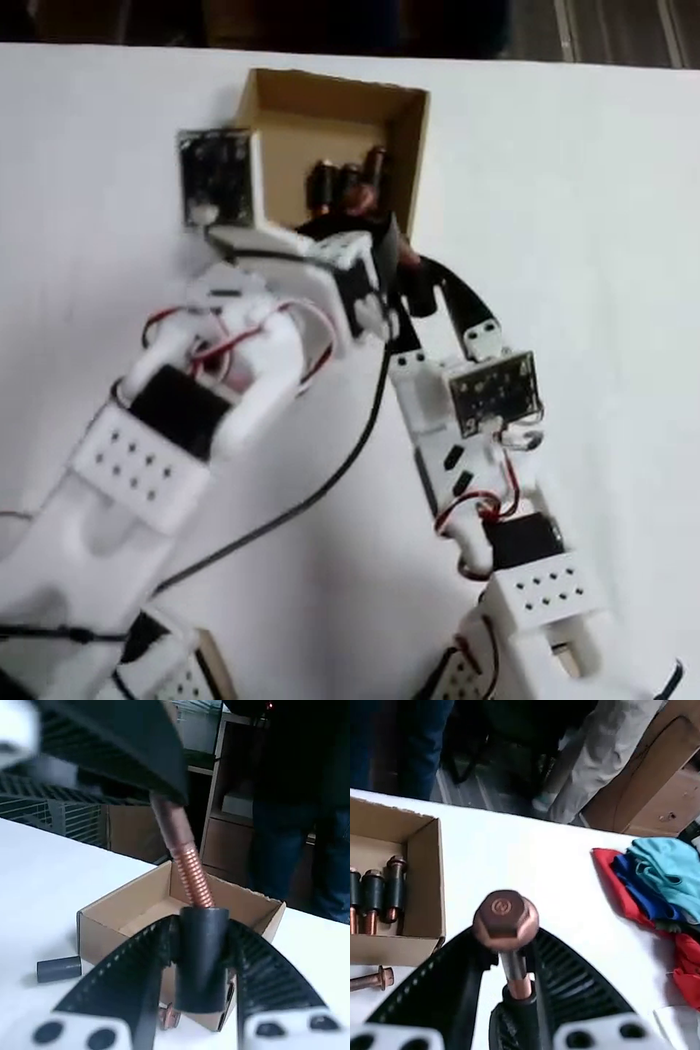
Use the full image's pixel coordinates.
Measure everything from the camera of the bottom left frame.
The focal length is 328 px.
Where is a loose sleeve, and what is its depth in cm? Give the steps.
Pixel: (60, 967)
Edge pixels: (57, 959), (60, 980)
Span in pixels = sqrt((60 - 57)**2 + (980 - 959)**2) = 21 px
Real span ~ 1.8 cm
Depth = focal length * real span / span in pixels = 328 * 1.8 / 21 = 28.1 cm
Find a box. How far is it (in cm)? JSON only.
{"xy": [113, 919], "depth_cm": 33.3}
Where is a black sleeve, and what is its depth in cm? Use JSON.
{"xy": [201, 956], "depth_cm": 12.4}
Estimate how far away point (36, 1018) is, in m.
0.07
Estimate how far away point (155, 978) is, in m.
0.10
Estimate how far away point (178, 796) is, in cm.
11.4
